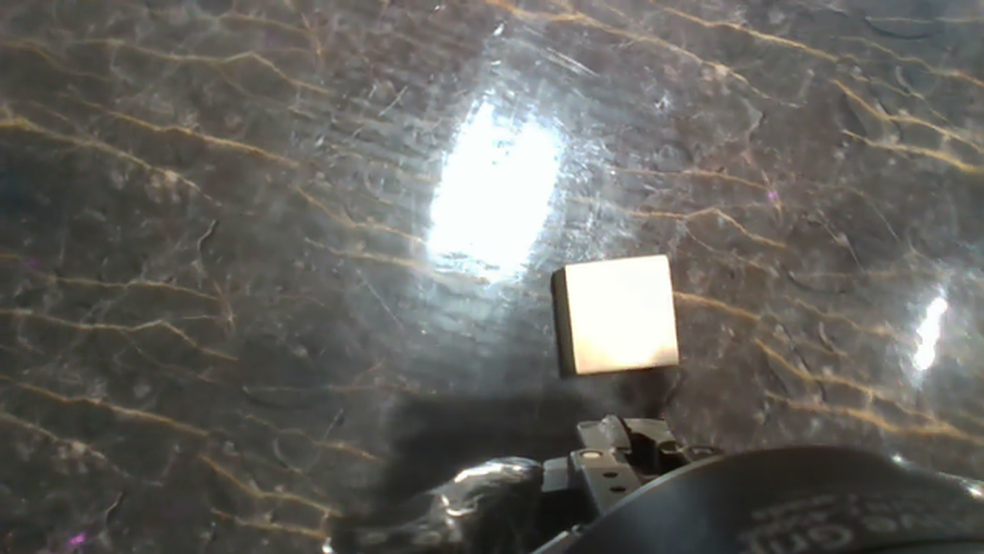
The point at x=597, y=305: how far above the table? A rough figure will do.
49 millimeters
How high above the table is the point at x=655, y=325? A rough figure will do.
50 millimeters
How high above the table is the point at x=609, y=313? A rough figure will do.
49 millimeters
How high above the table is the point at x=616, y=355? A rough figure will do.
49 millimeters
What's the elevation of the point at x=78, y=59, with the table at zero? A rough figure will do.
0 millimeters
